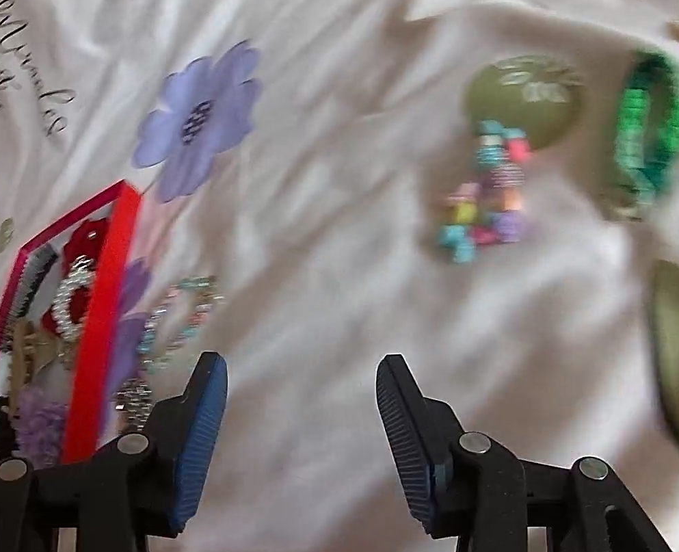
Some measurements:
point (496,213) distance to camera: 0.18 meters.
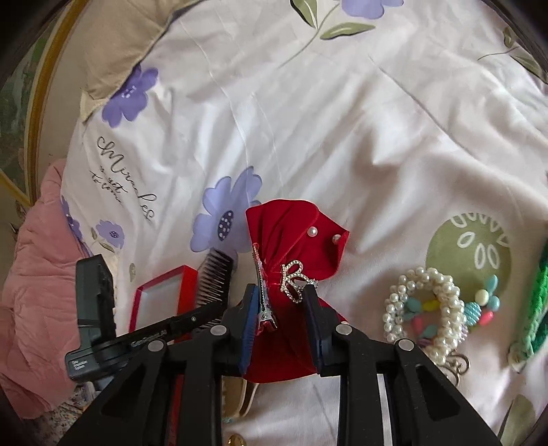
point (268,309) distance to camera: 0.12 meters.
